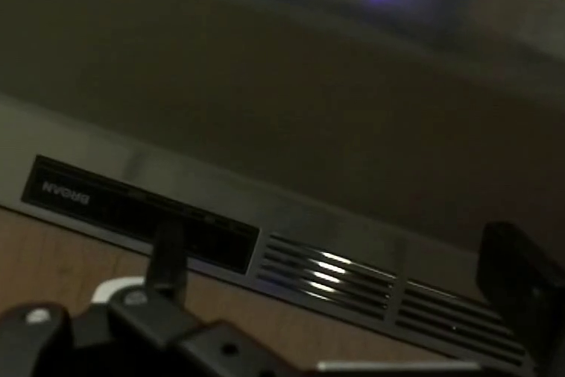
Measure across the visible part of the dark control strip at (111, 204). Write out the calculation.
True size ≈ 14.5 cm
Opposite edges: (28, 177), (252, 252)
Apparent size = √((252 - 28)² + (252 - 177)²) = 236 px
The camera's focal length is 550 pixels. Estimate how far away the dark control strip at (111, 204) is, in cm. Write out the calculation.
Distance from the camera = focal length × true size / apparent size = 550 × 14.5 / 236 = 33.8 cm
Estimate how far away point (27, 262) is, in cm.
33.3
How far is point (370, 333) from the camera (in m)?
0.342
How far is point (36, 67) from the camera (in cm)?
30.2
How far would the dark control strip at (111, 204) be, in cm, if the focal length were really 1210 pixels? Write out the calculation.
Distance from the camera = focal length × true size / apparent size = 1210 × 14.5 / 236 = 74.3 cm
